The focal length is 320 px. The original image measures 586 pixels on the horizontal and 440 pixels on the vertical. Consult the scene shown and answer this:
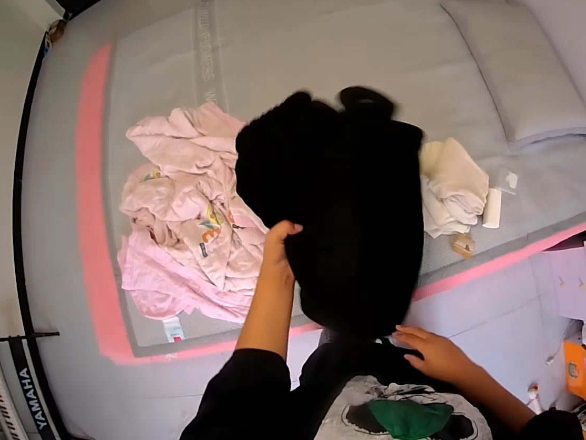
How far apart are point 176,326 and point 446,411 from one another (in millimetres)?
959

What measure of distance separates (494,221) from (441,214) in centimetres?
23.5

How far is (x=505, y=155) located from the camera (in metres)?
0.91

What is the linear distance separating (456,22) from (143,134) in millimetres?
1312

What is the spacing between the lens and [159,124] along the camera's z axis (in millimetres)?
1066

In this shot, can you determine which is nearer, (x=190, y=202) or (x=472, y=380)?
(x=472, y=380)

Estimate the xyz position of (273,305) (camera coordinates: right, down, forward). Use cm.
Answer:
(-3.0, 12.2, 45.5)

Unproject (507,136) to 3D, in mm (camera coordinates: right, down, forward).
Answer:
(737, -291, 913)

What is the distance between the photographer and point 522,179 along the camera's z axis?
0.91 m

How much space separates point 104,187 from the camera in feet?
3.73

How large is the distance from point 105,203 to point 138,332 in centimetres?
50.3

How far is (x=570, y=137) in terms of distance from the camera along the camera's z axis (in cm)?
89.1

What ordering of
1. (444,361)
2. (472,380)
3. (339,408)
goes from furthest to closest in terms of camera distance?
1. (444,361)
2. (472,380)
3. (339,408)

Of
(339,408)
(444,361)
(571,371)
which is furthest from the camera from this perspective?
(571,371)

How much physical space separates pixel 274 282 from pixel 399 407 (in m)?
0.25

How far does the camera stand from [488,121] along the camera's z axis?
0.93 m

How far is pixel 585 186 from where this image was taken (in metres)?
0.87

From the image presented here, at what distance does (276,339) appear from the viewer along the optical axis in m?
0.45

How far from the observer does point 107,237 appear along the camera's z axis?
1.09 metres

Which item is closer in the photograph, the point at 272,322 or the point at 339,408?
the point at 339,408

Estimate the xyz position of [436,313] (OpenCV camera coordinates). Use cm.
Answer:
(65.9, 44.5, 135.5)

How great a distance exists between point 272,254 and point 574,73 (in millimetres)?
1322
